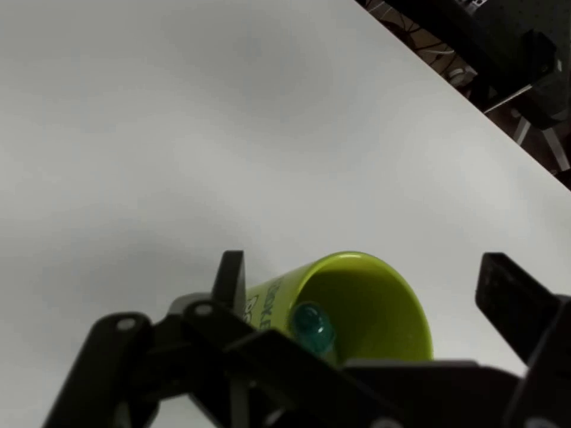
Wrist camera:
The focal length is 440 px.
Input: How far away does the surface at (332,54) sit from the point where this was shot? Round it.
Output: The depth is 39 centimetres.
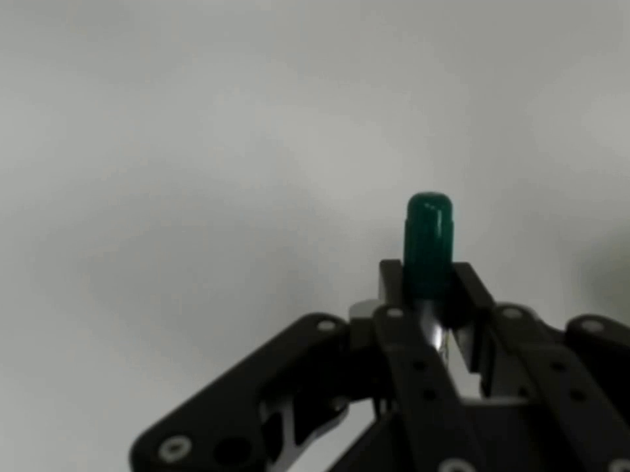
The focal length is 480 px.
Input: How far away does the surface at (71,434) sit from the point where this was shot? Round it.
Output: The depth is 25 centimetres.
